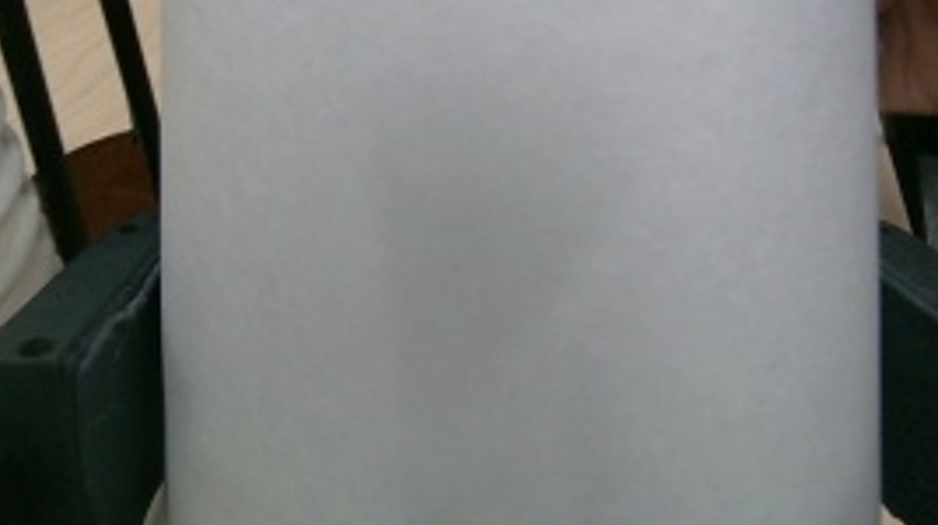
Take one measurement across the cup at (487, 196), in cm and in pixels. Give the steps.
Actual size ≈ 6.3 cm
Endpoints: (162, 196), (876, 196)
Apparent size = 876 - 162 = 714 px
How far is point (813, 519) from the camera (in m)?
0.061
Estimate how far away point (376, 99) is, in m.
0.055
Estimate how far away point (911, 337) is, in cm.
6.9
